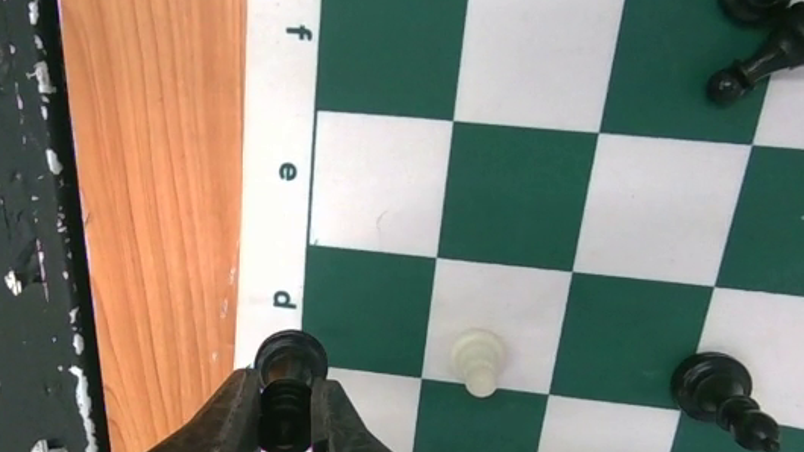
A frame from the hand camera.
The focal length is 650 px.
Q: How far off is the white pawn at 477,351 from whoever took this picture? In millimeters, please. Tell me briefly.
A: The distance from the camera to the white pawn at 477,351 is 184 mm.
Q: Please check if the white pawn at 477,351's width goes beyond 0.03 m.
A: No.
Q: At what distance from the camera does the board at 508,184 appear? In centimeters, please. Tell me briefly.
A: The distance from the camera to the board at 508,184 is 17.4 cm.
